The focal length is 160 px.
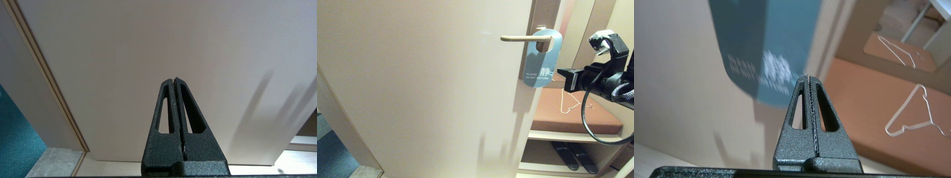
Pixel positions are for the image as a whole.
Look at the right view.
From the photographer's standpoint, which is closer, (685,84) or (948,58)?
(685,84)

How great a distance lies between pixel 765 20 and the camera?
4.72 inches

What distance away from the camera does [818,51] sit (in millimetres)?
177

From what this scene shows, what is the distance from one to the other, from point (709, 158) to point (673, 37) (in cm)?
63.9

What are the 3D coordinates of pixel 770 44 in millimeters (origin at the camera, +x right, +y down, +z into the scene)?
(-18, -36, 131)

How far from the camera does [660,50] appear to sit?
257 millimetres

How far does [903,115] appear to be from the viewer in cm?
63.7

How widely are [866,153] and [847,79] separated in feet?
1.051

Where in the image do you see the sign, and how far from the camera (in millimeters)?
(771, 49), 134 millimeters

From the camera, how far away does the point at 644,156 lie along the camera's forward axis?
87.0cm

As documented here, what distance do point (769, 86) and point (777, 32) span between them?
0.057 meters

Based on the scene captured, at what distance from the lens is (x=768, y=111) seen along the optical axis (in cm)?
29.2

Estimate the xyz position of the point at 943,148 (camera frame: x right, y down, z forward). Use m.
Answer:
(0.533, 0.210, 0.563)

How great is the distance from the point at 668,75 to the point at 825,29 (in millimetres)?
314

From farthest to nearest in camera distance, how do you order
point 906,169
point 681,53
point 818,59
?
point 906,169
point 681,53
point 818,59

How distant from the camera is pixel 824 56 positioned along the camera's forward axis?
0.620 feet

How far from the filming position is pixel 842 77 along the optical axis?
742 millimetres

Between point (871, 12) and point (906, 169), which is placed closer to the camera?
point (906, 169)
